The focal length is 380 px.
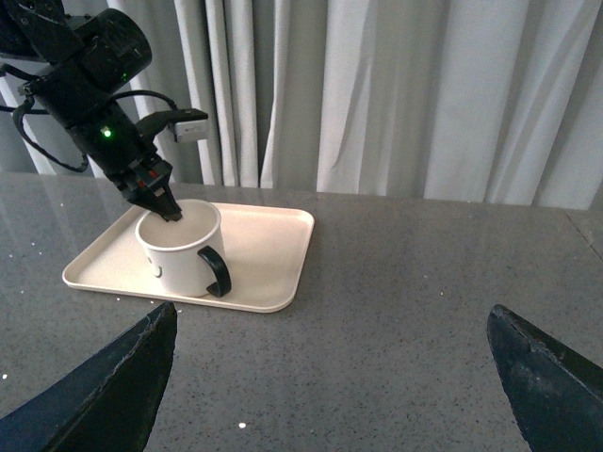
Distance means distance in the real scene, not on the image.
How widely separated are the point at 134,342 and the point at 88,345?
0.38 m

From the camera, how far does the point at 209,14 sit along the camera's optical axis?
54.7 centimetres

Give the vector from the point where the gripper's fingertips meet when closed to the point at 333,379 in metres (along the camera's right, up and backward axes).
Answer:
(0.022, -0.119, -0.257)

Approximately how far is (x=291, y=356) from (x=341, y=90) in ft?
1.28

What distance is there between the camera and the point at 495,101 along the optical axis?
21.01 inches

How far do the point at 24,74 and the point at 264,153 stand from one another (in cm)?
40.8

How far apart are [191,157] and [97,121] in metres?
0.40

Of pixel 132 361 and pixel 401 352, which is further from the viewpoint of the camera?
pixel 401 352

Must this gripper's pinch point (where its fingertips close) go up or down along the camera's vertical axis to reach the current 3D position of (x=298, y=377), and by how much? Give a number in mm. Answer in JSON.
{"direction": "down", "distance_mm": 119}

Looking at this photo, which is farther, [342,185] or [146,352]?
[342,185]

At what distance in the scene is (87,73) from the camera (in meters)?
0.32

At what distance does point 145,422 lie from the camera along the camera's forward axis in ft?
0.27

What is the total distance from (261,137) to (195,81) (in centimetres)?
14.1

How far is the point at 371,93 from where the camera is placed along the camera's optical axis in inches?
22.16

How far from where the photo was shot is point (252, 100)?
61.7 centimetres

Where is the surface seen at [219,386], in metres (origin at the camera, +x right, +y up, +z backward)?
(-0.078, -0.147, -0.352)

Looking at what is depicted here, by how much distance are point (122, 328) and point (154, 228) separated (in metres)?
0.12

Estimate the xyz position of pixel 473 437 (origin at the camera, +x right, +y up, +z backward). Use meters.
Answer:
(0.143, -0.172, -0.309)

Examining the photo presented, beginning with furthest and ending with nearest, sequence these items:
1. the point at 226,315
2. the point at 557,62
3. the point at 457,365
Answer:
the point at 557,62 > the point at 226,315 > the point at 457,365

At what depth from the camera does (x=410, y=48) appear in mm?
541

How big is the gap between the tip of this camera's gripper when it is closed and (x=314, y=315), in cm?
33.7

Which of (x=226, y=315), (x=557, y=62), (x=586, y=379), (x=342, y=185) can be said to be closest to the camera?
(x=586, y=379)

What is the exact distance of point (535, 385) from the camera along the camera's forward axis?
0.08m

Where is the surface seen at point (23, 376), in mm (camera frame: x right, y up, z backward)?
(-272, -142, -363)

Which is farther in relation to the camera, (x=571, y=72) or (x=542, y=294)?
(x=571, y=72)

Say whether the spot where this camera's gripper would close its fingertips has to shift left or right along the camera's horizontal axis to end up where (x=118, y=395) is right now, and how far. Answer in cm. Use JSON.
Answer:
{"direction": "left", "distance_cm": 4.3}

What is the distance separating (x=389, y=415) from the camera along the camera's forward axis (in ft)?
1.07
